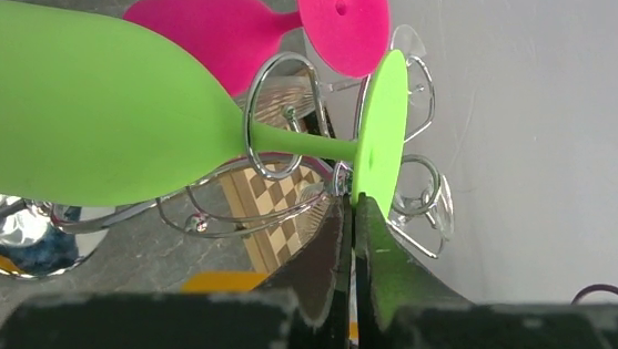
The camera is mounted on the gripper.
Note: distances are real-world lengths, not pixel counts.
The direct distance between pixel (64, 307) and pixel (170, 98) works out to 13 cm.
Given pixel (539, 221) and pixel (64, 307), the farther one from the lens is pixel (539, 221).
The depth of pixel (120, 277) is 53 cm.
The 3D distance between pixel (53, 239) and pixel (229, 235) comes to 23 cm.
